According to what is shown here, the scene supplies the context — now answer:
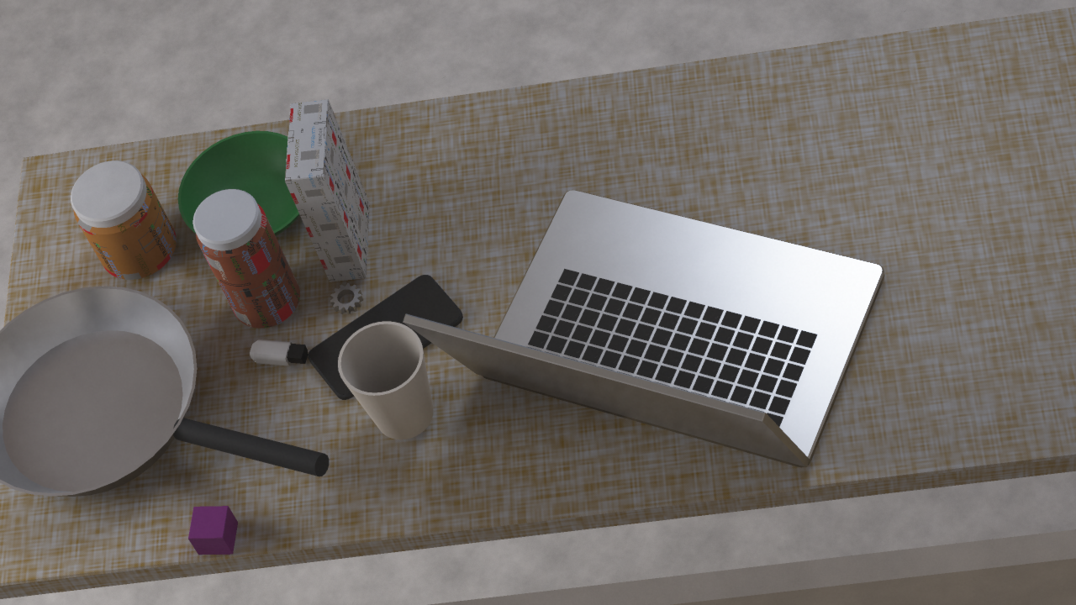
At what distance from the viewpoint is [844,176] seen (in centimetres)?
221.5

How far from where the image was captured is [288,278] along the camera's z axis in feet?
7.24

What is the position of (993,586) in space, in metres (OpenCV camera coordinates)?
(0.292, 0.182, 1.426)

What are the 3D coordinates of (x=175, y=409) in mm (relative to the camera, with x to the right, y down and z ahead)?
(-357, 106, 2193)

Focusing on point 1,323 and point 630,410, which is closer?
point 630,410

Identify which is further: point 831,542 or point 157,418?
point 831,542

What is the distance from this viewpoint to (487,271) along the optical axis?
222.5cm

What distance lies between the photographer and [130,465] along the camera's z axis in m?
2.17

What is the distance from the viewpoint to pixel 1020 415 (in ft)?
6.67

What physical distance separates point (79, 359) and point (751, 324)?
2.230ft

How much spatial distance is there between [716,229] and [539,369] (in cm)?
30.9

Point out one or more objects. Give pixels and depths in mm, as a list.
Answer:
- plug (278, 353): 2193 mm
- gear (343, 292): 2236 mm

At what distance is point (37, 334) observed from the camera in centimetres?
225.0

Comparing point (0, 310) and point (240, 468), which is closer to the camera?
point (240, 468)

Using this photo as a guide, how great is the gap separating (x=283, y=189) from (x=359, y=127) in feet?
0.35

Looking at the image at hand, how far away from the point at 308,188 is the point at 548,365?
33.8 centimetres

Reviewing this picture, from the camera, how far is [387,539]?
2.08 metres

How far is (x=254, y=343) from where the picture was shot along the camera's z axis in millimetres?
2208
